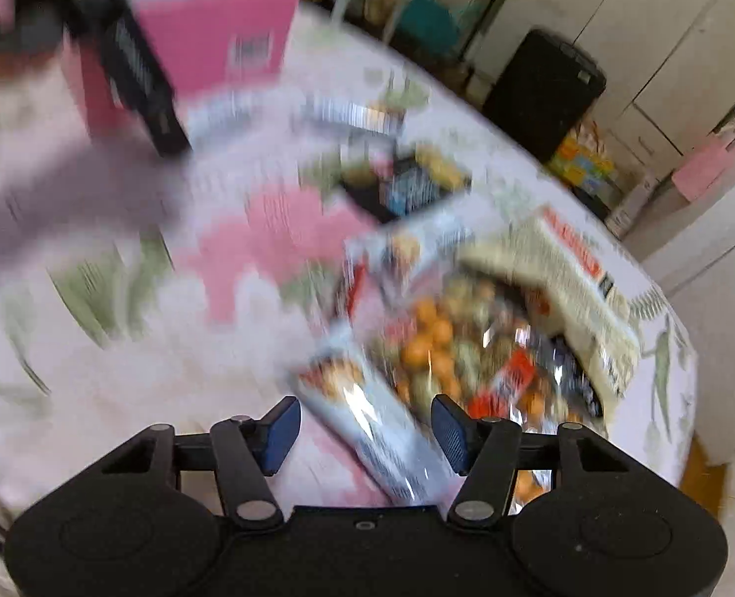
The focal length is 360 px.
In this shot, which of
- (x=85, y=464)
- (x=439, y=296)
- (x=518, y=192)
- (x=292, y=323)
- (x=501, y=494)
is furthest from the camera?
(x=518, y=192)

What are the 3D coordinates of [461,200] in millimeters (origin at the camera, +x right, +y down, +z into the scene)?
(82, -88, 312)

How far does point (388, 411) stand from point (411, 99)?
37.5 cm

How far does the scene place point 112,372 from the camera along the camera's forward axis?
6.04 inches

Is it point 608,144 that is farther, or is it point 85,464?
point 608,144

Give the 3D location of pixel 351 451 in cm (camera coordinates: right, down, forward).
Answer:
(-0.8, 7.7, 17.6)

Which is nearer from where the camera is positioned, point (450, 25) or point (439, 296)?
point (439, 296)

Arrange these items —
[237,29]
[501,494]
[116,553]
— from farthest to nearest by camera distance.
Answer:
[237,29]
[501,494]
[116,553]

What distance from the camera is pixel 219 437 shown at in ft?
0.270

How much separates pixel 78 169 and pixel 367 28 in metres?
1.480

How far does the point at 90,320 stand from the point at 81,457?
0.075 m

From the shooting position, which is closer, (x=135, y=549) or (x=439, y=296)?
(x=135, y=549)

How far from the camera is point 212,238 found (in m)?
0.212

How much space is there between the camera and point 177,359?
16.9 centimetres

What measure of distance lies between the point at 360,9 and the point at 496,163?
154.7 cm

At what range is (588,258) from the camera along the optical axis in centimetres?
27.6

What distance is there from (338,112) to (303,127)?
0.034 metres

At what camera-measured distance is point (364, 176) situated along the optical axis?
0.890ft

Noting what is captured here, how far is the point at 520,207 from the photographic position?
341mm

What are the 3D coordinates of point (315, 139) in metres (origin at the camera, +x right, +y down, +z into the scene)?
(-0.044, -0.137, 0.296)

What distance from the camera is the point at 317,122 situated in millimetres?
294

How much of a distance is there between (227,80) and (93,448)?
0.322 meters

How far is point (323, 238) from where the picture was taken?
0.237 metres
